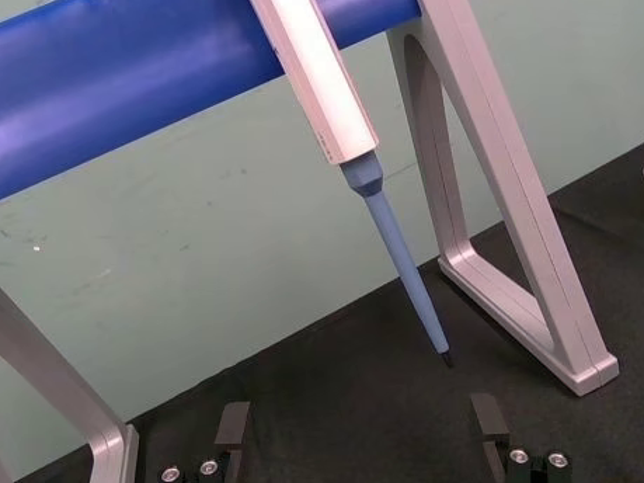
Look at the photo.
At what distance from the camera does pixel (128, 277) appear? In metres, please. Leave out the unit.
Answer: 0.660
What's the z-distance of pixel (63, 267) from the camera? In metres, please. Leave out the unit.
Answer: 0.640
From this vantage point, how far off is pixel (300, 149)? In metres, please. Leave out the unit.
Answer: 0.657
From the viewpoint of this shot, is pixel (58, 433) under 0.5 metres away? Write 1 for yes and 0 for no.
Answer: 0
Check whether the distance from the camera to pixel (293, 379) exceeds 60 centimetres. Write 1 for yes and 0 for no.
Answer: 0
